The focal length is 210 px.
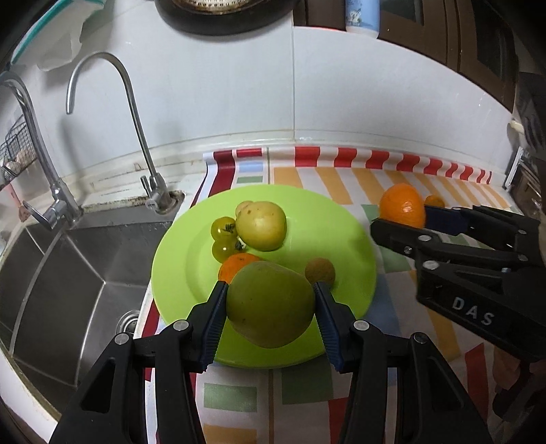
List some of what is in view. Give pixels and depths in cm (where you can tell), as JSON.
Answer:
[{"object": "dull tan round fruit", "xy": [320, 270], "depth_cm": 17.1}, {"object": "mandarin", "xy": [237, 265]}, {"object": "big green pear", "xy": [270, 304], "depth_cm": 9.0}]

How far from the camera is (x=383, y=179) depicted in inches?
12.68

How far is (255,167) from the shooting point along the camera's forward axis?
0.35m

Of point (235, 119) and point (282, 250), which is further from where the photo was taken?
point (235, 119)

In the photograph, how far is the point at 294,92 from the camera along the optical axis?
280 mm

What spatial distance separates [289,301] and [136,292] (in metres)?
0.48

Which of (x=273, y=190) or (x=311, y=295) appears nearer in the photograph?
(x=311, y=295)

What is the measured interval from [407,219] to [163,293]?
0.658 ft

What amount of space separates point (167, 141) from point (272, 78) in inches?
8.59

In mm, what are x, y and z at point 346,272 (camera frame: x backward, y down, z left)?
(-182, 37, -70)

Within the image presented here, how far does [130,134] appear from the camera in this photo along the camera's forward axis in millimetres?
306

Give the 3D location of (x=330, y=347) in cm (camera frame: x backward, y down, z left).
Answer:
(-7.4, 4.7, -2.4)

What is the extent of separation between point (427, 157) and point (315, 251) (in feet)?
1.11

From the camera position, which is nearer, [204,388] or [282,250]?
[204,388]

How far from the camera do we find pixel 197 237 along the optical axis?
223 mm

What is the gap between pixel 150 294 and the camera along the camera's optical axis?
185 millimetres

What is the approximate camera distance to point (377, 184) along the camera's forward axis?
1.020 feet

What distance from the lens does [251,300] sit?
0.09 metres
